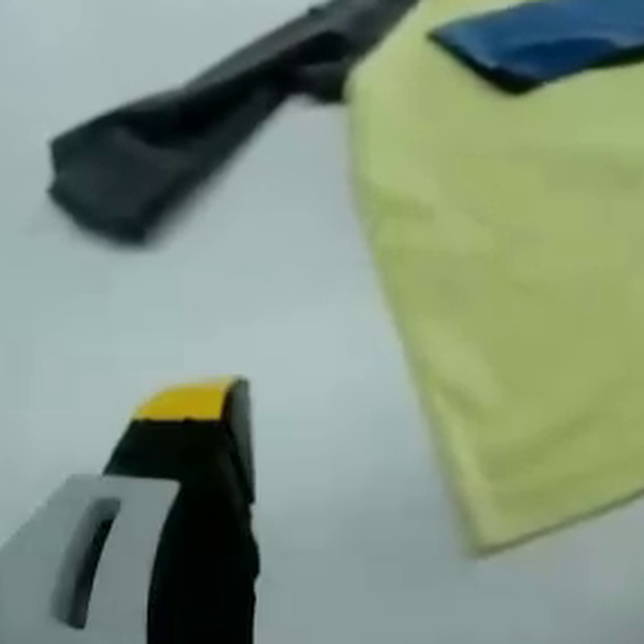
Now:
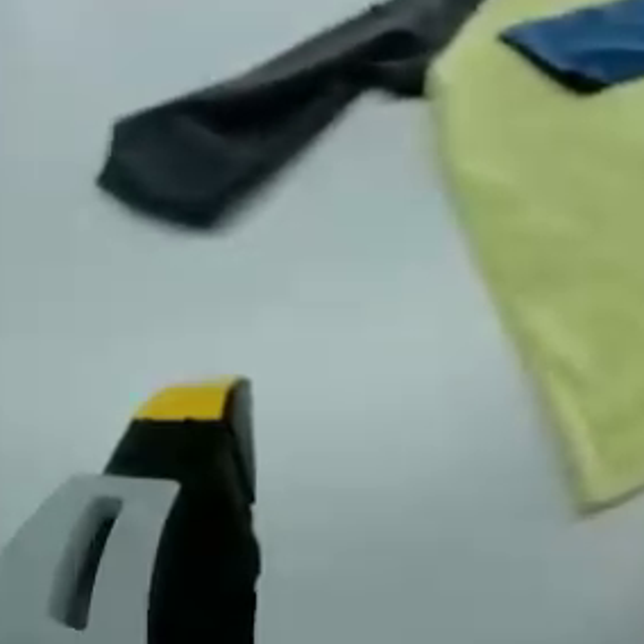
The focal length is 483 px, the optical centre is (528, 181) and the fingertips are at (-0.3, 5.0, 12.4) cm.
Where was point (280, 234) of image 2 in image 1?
[210, 246]
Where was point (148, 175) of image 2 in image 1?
[85, 188]
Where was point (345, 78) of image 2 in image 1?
[270, 84]
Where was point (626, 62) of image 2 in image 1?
[564, 57]
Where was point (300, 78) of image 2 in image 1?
[225, 86]
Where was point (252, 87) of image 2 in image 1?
[180, 96]
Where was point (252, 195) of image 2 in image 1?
[181, 207]
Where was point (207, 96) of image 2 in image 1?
[140, 107]
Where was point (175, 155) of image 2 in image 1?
[110, 167]
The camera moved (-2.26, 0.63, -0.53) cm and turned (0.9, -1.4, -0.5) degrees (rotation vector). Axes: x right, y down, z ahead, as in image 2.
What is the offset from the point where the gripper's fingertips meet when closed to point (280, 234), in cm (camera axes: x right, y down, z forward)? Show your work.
Same point in image 1: (210, 246)
Lens distortion: too large to triangulate
Estimated depth ≈ 21.2 cm
Right of the camera ≈ -12.1 cm
Down from the camera ≈ 2.6 cm
From the fingertips = (right, down, depth) - fingertips = (-12.1, 2.6, 21.2) - (-0.3, 5.0, 12.4) = (-11.8, -2.4, 8.8) cm
Is that point where the fingertips would close? no
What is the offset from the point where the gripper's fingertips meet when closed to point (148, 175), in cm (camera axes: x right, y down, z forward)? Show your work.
Same point in image 1: (85, 188)
Lens distortion: too large to triangulate
Estimated depth ≈ 20.5 cm
Right of the camera ≈ -20.9 cm
Down from the camera ≈ -0.3 cm
From the fingertips = (right, down, depth) - fingertips = (-20.9, -0.3, 20.5) - (-0.3, 5.0, 12.4) = (-20.6, -5.3, 8.1) cm
Is that point where the fingertips would close? no
